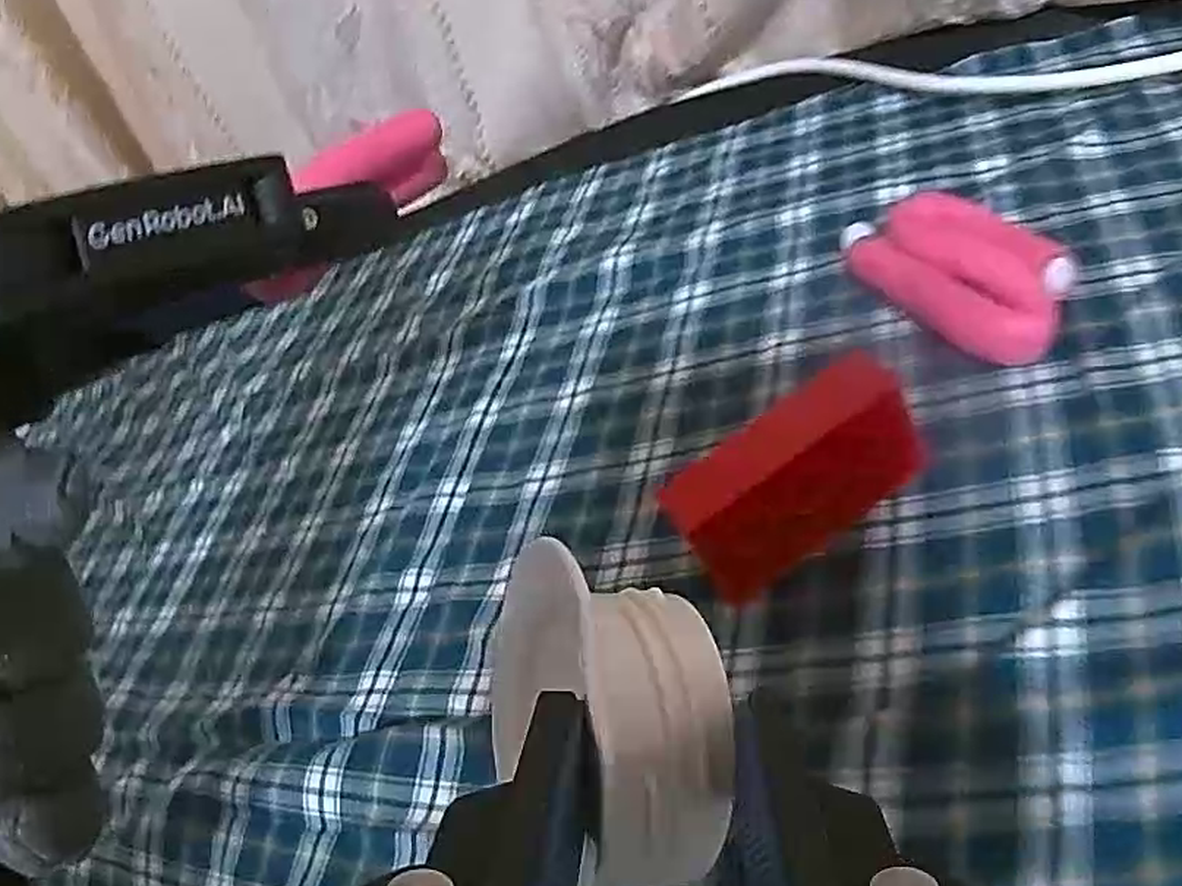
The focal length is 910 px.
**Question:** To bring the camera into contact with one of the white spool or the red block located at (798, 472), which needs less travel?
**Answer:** the white spool

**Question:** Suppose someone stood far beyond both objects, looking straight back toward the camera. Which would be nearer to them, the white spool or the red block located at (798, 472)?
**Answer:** the red block

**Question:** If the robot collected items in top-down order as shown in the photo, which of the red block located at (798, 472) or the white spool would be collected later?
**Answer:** the white spool

